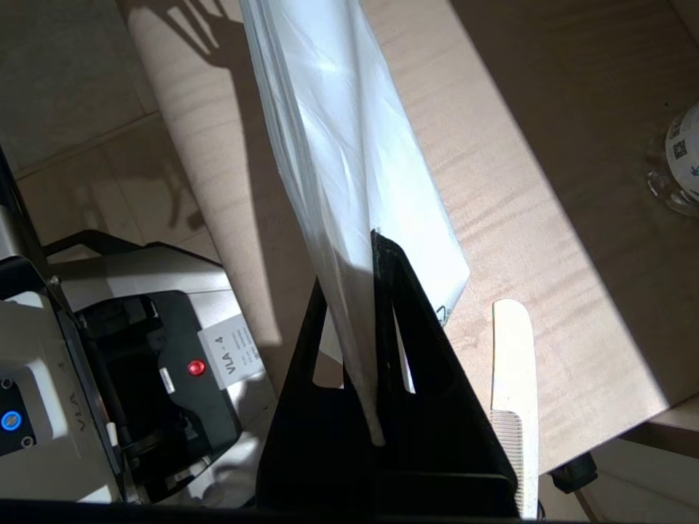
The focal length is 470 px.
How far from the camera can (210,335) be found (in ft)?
2.597

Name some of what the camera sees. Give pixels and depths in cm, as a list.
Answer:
- slim white plastic comb (515, 379): 26.3 cm

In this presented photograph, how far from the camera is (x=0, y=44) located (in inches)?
47.02

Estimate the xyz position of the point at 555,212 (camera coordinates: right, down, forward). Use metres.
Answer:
(0.130, -0.031, 0.304)

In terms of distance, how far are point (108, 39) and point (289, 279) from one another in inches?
50.13

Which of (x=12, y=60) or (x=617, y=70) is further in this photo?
(x=12, y=60)

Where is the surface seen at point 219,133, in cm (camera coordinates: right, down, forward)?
(-8.3, -8.2, 29.4)

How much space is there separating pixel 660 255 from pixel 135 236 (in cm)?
106.8

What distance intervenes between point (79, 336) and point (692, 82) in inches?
21.59

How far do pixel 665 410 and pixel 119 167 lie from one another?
46.55 inches

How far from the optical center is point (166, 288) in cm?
79.9

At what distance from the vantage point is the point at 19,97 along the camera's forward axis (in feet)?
3.811

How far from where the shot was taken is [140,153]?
1136 millimetres

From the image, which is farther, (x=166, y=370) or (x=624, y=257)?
(x=166, y=370)

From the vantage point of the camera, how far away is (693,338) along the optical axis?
28.1cm

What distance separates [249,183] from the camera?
0.941 ft

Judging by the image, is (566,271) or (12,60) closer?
(566,271)

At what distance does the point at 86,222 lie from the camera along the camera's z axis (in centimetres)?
109.4
